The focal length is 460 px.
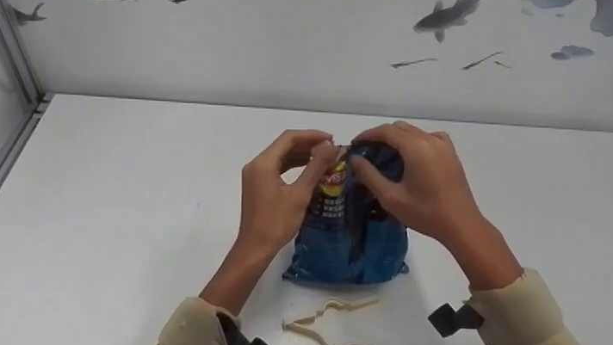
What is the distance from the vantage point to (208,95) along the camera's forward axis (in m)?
0.815

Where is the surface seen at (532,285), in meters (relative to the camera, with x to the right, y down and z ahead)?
(0.204, 0.102, 0.427)

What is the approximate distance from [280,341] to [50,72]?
0.625 meters

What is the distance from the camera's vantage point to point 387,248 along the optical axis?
58.4 cm

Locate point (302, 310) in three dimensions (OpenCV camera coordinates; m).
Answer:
(-0.005, 0.173, 0.571)

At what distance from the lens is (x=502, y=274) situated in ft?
1.390

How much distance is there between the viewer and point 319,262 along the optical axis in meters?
0.574

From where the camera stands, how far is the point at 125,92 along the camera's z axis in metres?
0.812

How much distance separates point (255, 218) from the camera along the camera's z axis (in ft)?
1.526

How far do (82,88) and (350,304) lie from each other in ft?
1.985

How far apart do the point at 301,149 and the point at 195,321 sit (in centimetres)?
21.3

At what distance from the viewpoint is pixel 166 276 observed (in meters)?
0.607

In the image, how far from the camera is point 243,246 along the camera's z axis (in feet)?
1.514

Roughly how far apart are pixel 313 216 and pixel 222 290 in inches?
5.81

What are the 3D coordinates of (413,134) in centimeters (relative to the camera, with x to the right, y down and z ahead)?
(10.8, -3.9, 47.2)

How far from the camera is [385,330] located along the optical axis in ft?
1.891
